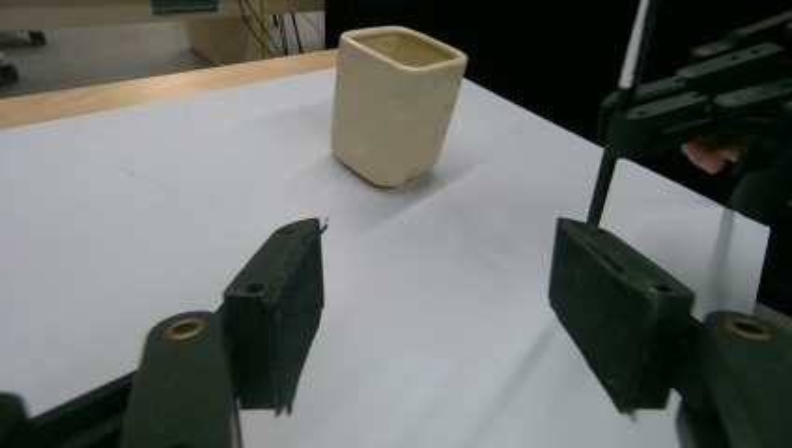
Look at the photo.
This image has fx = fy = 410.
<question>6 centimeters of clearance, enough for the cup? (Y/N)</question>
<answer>N</answer>
